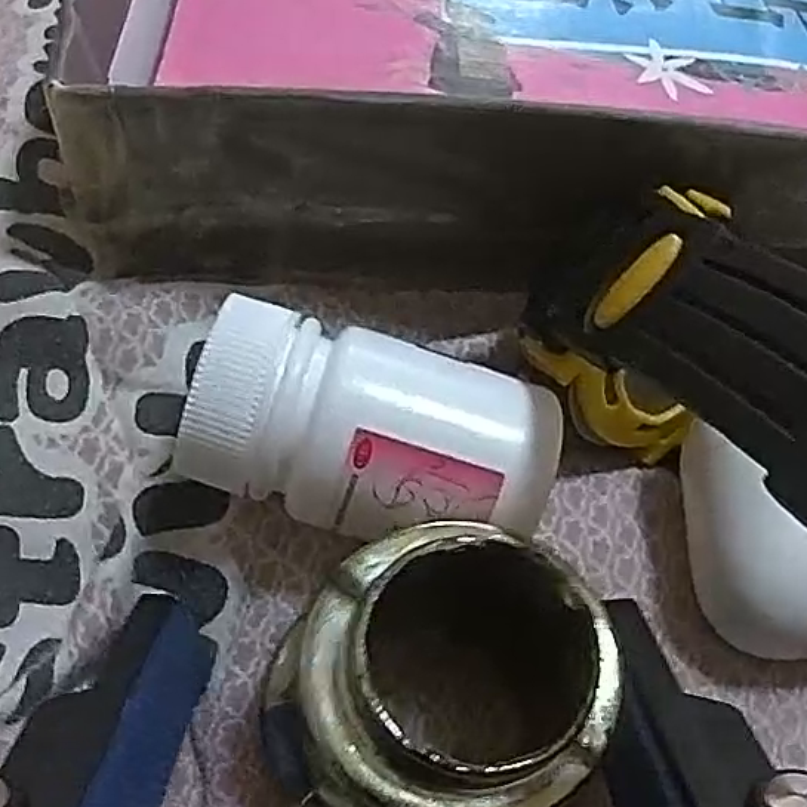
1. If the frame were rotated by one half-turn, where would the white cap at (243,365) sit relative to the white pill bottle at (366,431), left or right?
Right
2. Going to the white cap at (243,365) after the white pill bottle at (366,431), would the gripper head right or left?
Left
